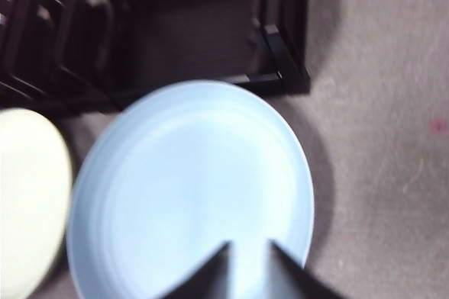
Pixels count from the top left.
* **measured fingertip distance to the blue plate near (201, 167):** 15.6 centimeters
